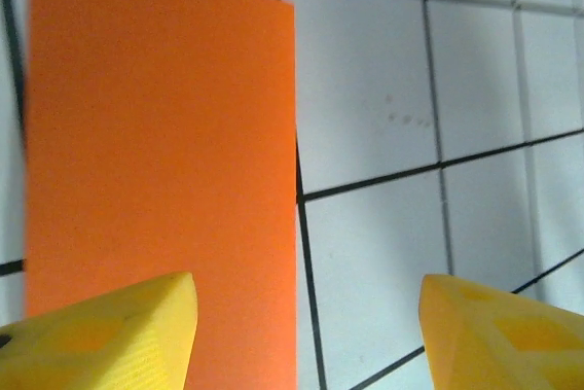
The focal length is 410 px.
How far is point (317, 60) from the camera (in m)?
0.192
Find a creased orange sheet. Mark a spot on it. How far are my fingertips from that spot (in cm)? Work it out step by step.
Where the fingertips would meet: at (306, 293), depth ≈ 9.4 cm
Creased orange sheet: at (161, 106), depth ≈ 15.1 cm
Forward = object depth − fingertip depth = 15.1 − 9.4 = 5.7 cm
Right of the fingertips ≈ -5.3 cm
Down from the fingertips ≈ -4.9 cm
Total distance = √(forward² + right² + down²) = √(5.7² + (-5.3)² + (-4.9)²) = 9.2 cm
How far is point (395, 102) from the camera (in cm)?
22.0
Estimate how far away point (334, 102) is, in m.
0.197
